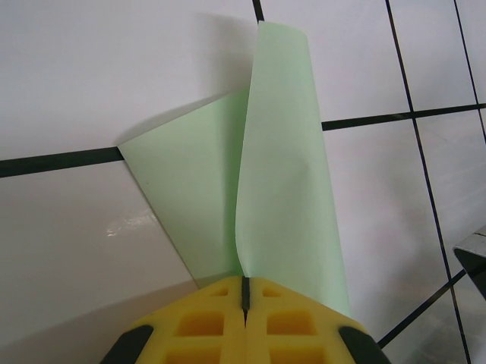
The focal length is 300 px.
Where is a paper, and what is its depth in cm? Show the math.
Location: (237, 202)
Edges: (144, 193), (327, 165)
Size in the image = sqrt((327 - 144)**2 + (193 - 165)**2) = 185 px
Actual size ~ 5.9 cm
Distance = focal length * actual size / size in the image = 300 * 5.9 / 185 = 9.6 cm
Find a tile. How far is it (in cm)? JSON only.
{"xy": [426, 23], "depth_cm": 19.6}
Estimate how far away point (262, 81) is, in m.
0.094
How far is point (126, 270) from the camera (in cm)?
8.0
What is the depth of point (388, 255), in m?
0.144
